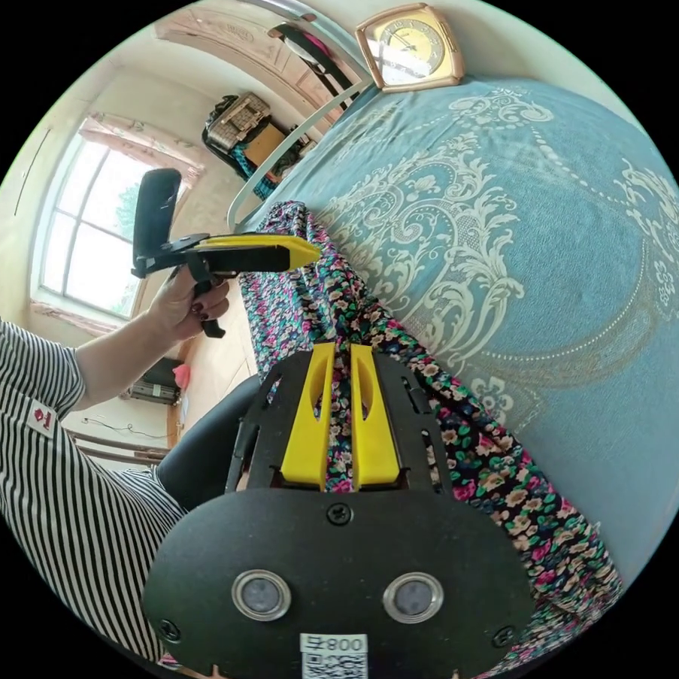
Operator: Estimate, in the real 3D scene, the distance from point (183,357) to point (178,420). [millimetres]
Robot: 1134
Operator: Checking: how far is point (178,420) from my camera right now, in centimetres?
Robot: 276.8
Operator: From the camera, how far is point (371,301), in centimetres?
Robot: 24.0
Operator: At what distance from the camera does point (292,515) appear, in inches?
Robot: 1.6
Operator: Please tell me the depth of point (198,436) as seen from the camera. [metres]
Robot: 0.314
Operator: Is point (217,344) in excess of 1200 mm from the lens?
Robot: Yes
